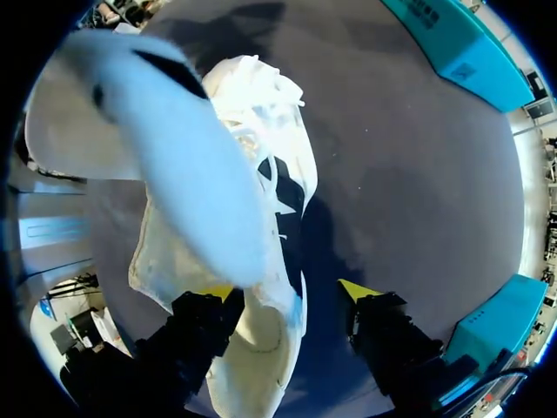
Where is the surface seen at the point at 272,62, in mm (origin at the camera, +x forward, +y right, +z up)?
(166, -21, 185)

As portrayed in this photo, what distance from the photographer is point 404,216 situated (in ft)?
0.545

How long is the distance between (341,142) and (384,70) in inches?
5.46

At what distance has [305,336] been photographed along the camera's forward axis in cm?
17.3

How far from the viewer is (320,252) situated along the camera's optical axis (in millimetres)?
170

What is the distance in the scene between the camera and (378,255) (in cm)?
16.8

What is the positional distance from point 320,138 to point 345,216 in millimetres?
80

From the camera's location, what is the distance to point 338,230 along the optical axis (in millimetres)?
169

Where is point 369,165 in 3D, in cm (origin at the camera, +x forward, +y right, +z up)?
(16.6, 7.9, 4.9)

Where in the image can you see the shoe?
(260,173)

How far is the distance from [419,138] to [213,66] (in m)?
0.272

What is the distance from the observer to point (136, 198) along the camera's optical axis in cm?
17.4

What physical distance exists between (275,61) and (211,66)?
0.087m

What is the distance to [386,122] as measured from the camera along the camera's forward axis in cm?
16.4

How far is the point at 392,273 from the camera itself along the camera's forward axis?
168 millimetres
